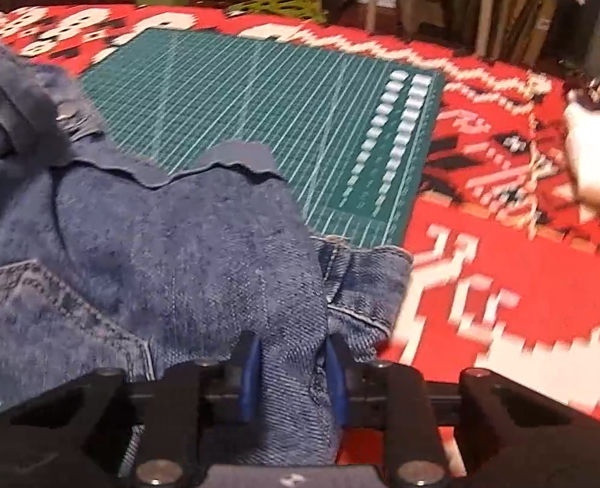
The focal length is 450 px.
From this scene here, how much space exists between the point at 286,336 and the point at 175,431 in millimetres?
78

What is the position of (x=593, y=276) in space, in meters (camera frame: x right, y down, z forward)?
(0.161, 0.018, 0.206)

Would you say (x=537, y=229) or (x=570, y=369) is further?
(x=537, y=229)

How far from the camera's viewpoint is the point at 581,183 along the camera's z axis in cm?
23.4

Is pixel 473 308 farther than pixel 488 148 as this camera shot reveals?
No

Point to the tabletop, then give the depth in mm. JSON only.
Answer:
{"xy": [548, 294], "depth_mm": 201}

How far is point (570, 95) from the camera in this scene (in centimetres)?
31.6

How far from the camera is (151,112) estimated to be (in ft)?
0.99

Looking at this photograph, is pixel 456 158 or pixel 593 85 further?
pixel 593 85

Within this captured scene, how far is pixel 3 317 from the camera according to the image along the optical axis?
0.404ft

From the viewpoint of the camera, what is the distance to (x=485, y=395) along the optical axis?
78 mm

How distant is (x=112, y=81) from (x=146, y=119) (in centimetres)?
8.0

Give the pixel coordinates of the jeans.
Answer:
(116, 259)

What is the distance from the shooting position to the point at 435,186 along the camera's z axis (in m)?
0.25

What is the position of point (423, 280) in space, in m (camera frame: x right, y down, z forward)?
(0.059, 0.018, 0.209)

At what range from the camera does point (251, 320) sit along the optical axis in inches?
5.64

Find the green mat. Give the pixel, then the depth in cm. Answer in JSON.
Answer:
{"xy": [271, 109], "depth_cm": 30.1}

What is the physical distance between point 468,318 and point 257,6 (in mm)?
1580

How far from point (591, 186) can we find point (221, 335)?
23.3 centimetres

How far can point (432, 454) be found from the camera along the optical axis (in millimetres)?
62
